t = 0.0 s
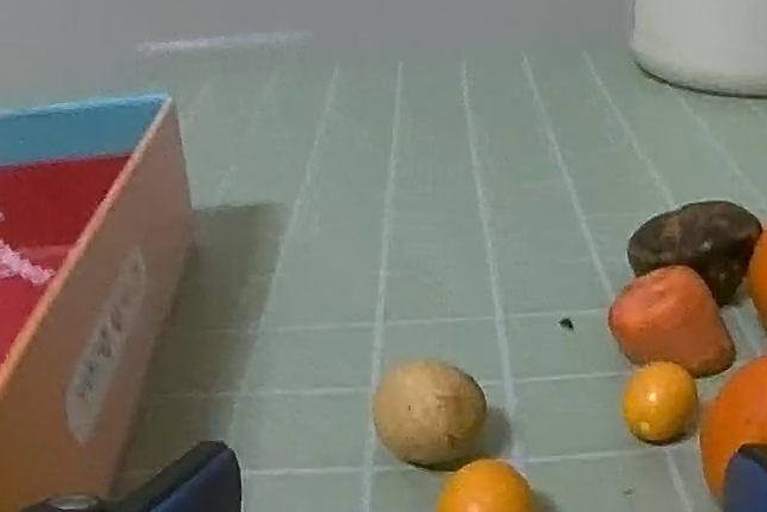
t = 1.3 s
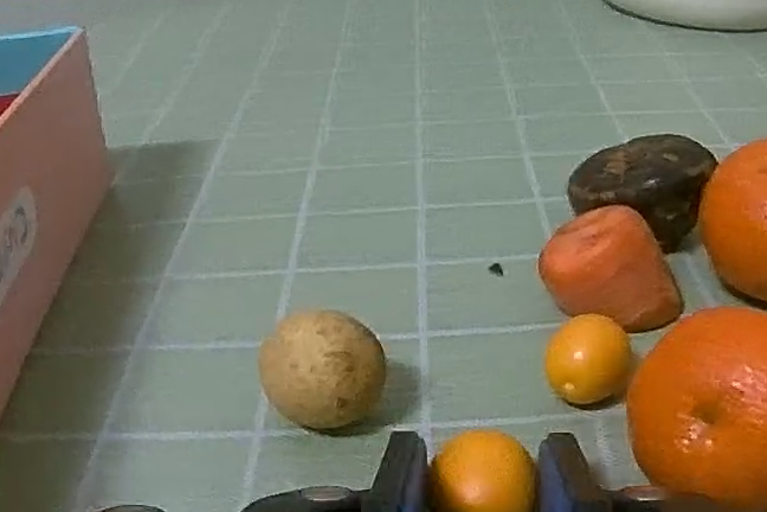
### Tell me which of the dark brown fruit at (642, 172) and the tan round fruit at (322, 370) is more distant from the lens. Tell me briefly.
The dark brown fruit sits farther back.

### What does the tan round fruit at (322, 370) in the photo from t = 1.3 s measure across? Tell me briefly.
It's about 2.7 cm across.

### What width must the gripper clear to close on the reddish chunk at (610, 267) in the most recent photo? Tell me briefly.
It's about 2.9 cm across.

